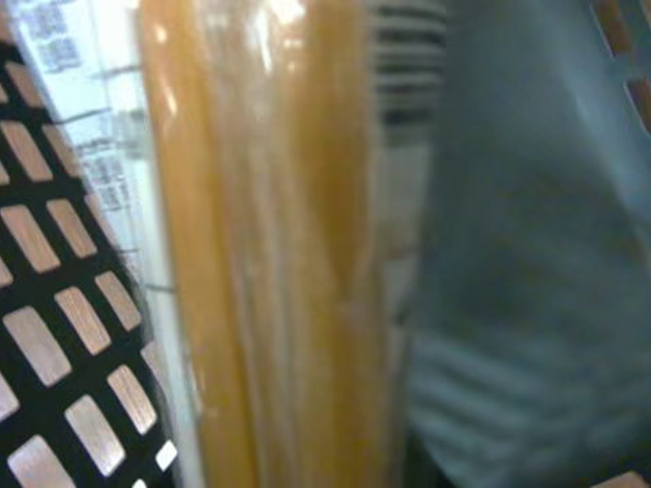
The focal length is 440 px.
A string stretched from the spot at pixel (456, 392) to the spot at pixel (545, 141) would measure fourteen centimetres.
The range from the camera to the spot at pixel (64, 442) is fourteen centimetres.
Looking through the camera, the spot at pixel (619, 319) is about twenty-three centimetres away.
Between the spot at pixel (631, 363) and the spot at pixel (532, 247), the distance is eight centimetres.
Comparing how far the spot at pixel (532, 247) and the spot at pixel (128, 419) are from the camera, the farther is the spot at pixel (532, 247).
Measured point to point, the spot at pixel (128, 419) and the spot at pixel (619, 319) are twenty-four centimetres apart.
The spot at pixel (631, 363) has a depth from the camera of twenty-three centimetres.
